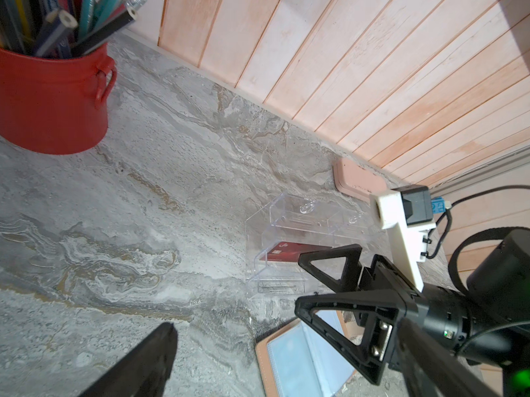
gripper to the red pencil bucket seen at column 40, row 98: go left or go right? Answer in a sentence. The side of the gripper that the red pencil bucket seen at column 40, row 98 is on is the left.
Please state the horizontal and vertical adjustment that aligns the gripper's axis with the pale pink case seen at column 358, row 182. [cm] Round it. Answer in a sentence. In the gripper's frame, pointing the fingers straight at the pale pink case seen at column 358, row 182 calls for a shift of 16 centimeters right and 9 centimeters down.
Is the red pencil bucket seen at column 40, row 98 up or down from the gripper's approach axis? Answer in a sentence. In the end effector's frame, pointing straight at the red pencil bucket seen at column 40, row 98 requires the gripper to move up.
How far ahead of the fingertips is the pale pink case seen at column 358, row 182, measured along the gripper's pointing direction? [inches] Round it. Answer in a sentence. Projected onto the approach axis, the distance from the fingertips to the pale pink case seen at column 358, row 182 comes to 15 inches.
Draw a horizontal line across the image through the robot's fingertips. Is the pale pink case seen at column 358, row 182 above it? Yes.
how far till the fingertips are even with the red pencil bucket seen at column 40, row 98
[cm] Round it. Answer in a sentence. The forward offset of the red pencil bucket seen at column 40, row 98 from the gripper's fingertips along the approach axis is 12 centimeters.
